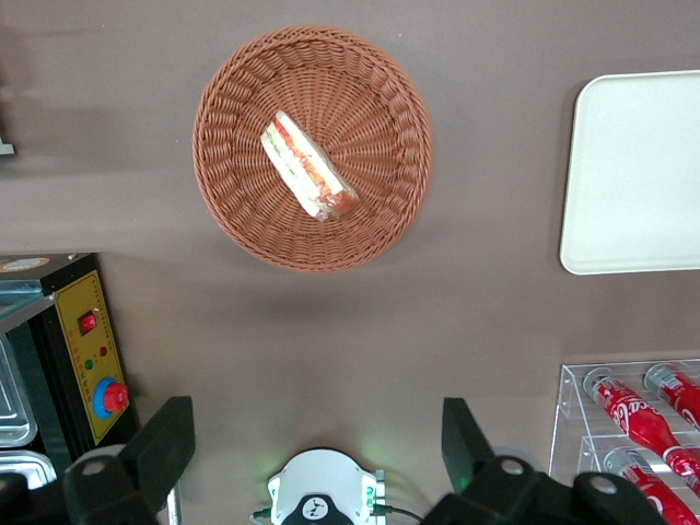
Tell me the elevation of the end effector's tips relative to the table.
0.449 m
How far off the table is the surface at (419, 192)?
0.054 m
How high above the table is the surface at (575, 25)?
0.000 m
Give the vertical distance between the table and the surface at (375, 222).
0.025 m
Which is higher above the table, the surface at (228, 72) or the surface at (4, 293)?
The surface at (4, 293)
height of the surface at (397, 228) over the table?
0.054 m
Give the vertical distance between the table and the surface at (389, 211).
0.028 m
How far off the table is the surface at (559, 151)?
0.000 m
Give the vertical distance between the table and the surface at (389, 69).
0.054 m
